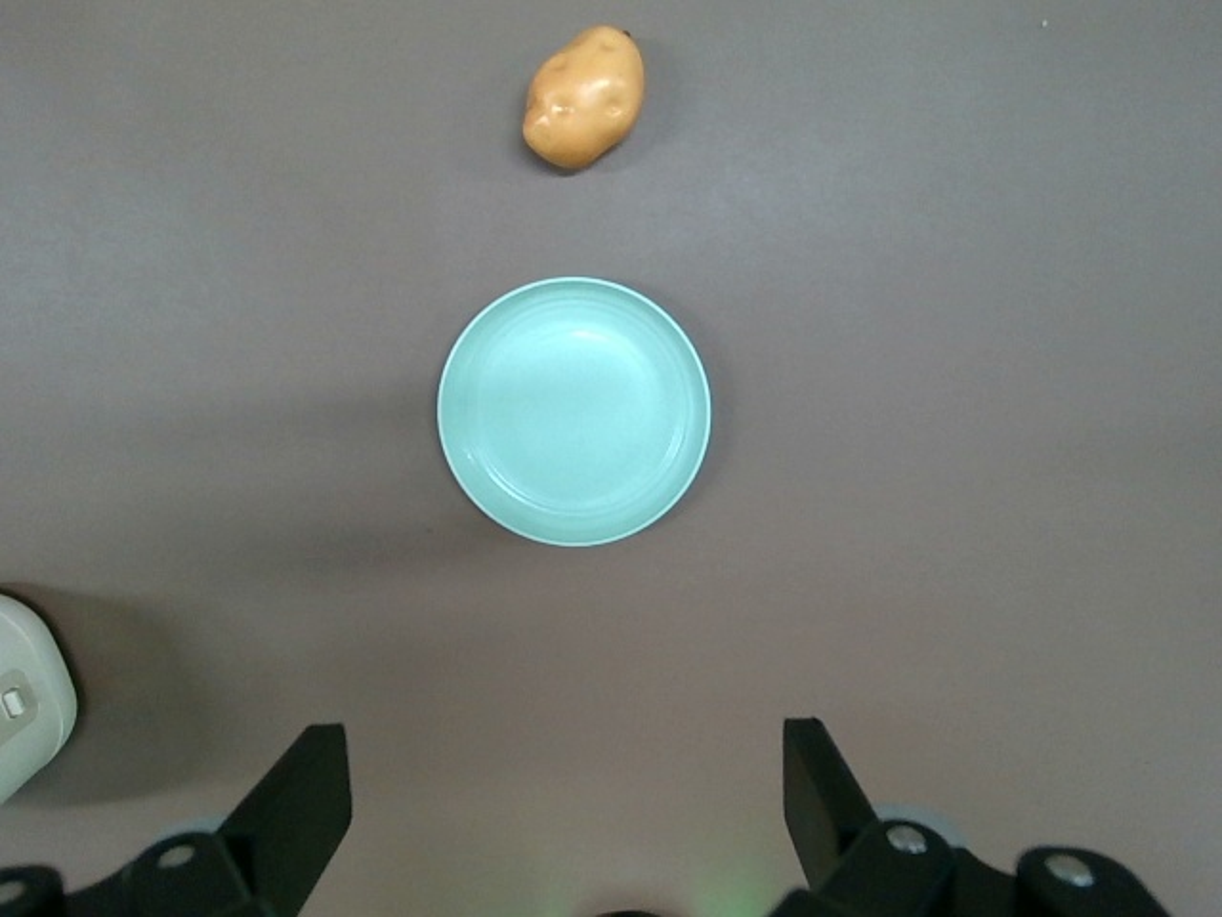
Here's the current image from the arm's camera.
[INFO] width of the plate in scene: 20 centimetres
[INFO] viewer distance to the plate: 55 centimetres
